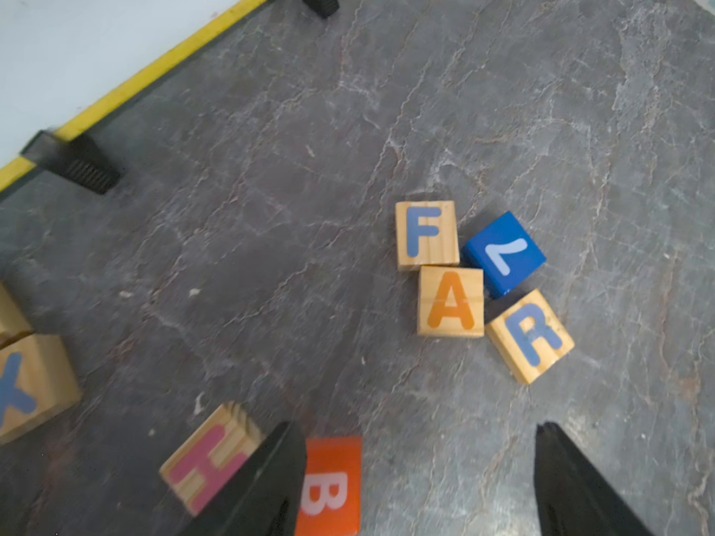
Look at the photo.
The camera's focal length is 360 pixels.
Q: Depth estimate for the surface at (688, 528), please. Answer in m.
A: approx. 0.150 meters
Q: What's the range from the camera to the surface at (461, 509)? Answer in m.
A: approx. 0.160 meters
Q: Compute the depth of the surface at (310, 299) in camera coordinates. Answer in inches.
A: approx. 7.2 inches
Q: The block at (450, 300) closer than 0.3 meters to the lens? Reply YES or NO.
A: YES
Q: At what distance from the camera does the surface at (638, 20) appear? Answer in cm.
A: approx. 20.7 centimeters
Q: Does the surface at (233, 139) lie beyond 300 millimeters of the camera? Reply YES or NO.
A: NO
